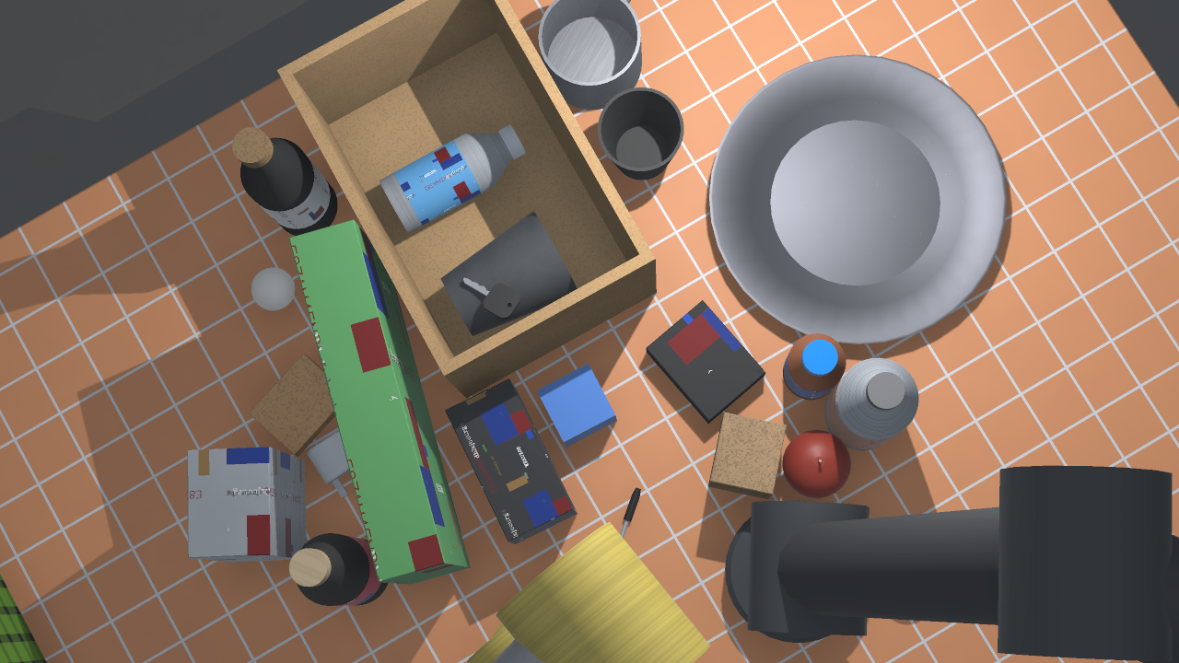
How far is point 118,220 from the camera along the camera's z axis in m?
1.72

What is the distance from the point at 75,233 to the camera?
1715 millimetres

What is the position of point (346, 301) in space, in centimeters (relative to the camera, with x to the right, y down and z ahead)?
(-19.9, -2.5, 149.9)

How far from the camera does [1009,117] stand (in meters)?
1.69

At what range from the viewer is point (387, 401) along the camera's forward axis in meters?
1.49

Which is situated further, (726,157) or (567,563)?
(726,157)

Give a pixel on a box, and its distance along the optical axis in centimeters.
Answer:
(747, 456), 158.2 centimeters

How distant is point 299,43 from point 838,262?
1.25 meters

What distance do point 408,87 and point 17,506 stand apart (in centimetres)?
53.0

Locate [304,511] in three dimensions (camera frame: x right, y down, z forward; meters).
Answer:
(-0.259, 0.164, 1.661)

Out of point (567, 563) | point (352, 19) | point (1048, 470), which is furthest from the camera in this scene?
point (352, 19)

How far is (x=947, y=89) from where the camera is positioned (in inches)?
66.02

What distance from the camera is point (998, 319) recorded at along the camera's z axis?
166.7cm

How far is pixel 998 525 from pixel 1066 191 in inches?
26.91

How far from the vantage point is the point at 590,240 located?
1.69 metres

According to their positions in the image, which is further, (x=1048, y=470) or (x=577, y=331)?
(x=577, y=331)

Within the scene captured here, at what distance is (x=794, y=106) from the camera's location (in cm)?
169.1

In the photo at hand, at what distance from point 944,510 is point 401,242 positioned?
21.79 inches
